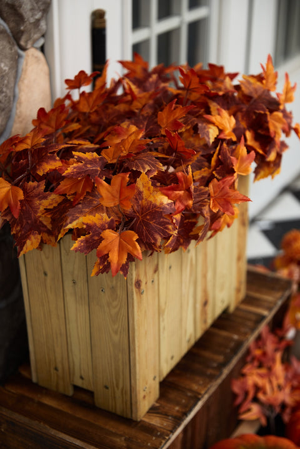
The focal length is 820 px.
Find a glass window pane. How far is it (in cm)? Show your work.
Position in the image: (197, 42)
Edge pixels: (195, 65), (199, 20)
Size in the image = √((199 - 195)² + (65 - 20)²) = 45 px
Real size ≈ 13.0 cm
Distance = focal length · real size / size in the image = 820 · 13.0 / 45 = 236.9 cm
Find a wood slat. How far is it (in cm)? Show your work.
Position in the image: (144, 334)
Edge pixels: (139, 419), (144, 255)
Size in the image = √((144 - 139)² + (419 - 255)²) = 164 px
Real size ≈ 30.6 cm
Distance = focal length · real size / size in the image = 820 · 30.6 / 164 = 153.0 cm
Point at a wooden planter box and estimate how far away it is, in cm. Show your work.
Position in the image: (126, 315)
Edge pixels: (30, 354), (244, 270)
Size in the image = √((244 - 30)² + (354 - 270)²) = 230 px
Real size ≈ 44.5 cm
Distance = focal length · real size / size in the image = 820 · 44.5 / 230 = 158.7 cm
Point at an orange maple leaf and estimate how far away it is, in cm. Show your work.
Position in the image: (119, 247)
Edge pixels: (97, 254), (137, 242)
Size in the image = √((137 - 97)² + (254 - 242)²) = 42 px
Real size ≈ 6.8 cm
Distance = focal length · real size / size in the image = 820 · 6.8 / 42 = 132.8 cm
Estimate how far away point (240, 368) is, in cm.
190.0
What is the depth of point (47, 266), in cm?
155.8
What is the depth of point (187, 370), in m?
1.737
